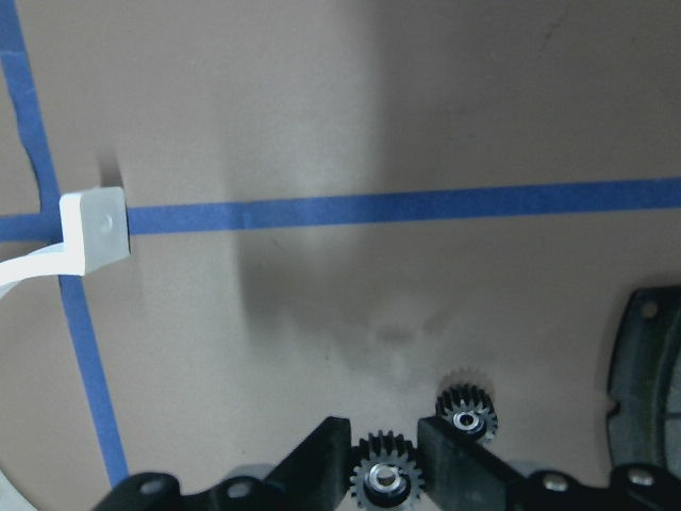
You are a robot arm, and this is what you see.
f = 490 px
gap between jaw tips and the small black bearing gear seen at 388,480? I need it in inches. 0.8 in.
